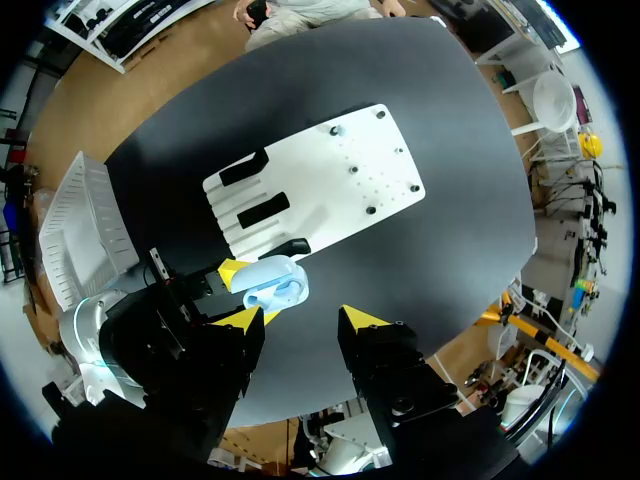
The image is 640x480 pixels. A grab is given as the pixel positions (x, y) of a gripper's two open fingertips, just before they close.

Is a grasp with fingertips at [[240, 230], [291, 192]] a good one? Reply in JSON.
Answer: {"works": true}

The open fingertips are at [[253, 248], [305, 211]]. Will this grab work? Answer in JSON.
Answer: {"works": false, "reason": "misses"}

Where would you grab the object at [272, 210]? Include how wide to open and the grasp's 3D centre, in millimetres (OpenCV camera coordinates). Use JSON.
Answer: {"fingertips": [[258, 196], [271, 225]], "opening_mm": 42, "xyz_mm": [-57, -29, 272]}

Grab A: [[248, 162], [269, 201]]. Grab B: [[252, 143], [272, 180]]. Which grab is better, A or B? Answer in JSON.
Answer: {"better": "B", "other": "finger_hits_object"}

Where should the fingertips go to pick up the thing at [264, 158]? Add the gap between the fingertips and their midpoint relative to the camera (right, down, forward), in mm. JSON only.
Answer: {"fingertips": [[240, 156], [253, 184]], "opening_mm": 44, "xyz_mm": [-82, -83, 263]}

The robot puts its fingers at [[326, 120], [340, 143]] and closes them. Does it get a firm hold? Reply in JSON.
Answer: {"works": true}

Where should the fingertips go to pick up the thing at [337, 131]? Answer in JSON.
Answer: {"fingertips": [[328, 118], [341, 145]]}

